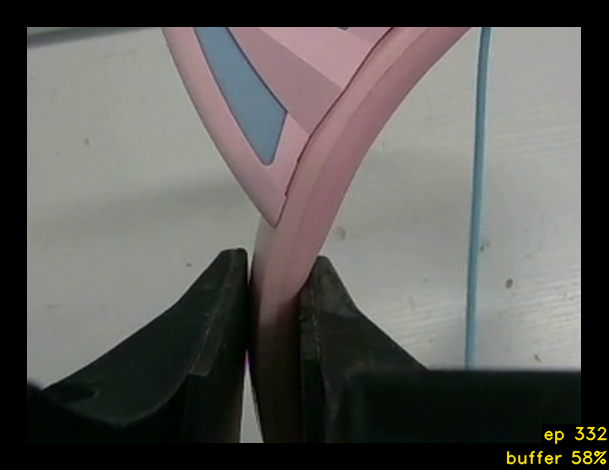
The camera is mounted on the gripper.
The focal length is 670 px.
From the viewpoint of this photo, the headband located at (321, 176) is 0.118 m away.
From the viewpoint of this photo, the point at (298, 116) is 0.117 m away.
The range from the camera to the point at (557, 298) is 0.409 m.
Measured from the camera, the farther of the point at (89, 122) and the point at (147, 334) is the point at (89, 122).
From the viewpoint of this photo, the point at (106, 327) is 0.422 m away.
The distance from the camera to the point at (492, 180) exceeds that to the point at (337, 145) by 0.305 m.
